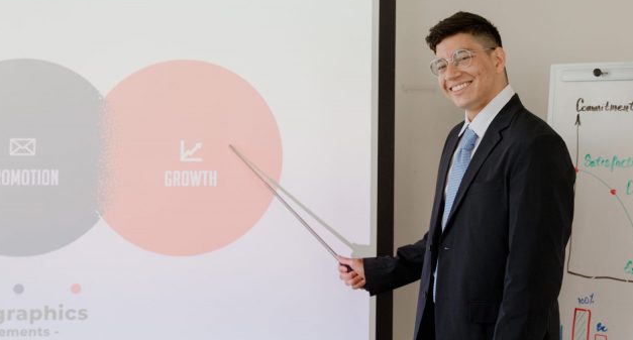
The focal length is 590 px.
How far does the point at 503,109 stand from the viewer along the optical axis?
65.9 inches

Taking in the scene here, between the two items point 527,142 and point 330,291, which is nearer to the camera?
point 527,142

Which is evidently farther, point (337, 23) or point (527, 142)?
point (337, 23)

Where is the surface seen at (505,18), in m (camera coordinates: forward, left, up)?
(2.24, -0.71, 0.57)

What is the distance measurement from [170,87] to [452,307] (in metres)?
1.10

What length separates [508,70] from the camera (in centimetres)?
224

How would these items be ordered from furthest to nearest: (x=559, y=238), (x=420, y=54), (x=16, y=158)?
(x=420, y=54), (x=16, y=158), (x=559, y=238)

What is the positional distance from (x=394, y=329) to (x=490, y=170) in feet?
3.05

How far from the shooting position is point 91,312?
1.89 metres

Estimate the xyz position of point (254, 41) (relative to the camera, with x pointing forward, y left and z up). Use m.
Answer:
(1.93, 0.21, 0.43)

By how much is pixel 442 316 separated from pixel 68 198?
3.99ft

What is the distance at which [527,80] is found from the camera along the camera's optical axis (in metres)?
2.24

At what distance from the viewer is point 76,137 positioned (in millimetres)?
1888

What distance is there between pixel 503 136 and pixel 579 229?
57cm

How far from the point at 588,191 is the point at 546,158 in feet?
1.77

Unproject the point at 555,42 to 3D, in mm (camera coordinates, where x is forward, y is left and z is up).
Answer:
(2231, -890, 477)

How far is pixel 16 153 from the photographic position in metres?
1.87

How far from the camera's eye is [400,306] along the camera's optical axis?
2.28 metres

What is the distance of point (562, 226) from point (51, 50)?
1613 mm

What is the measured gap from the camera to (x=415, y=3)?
2.23m

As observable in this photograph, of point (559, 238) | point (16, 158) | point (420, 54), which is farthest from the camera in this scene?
point (420, 54)

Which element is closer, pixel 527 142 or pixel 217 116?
pixel 527 142

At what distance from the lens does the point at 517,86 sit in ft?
7.35
